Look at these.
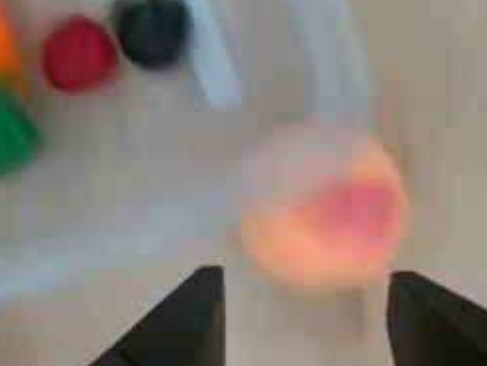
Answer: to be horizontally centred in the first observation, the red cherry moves right.
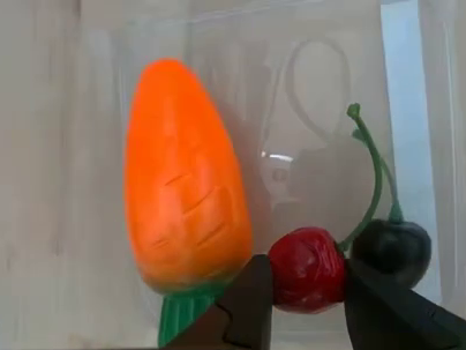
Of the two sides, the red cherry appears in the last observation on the right.
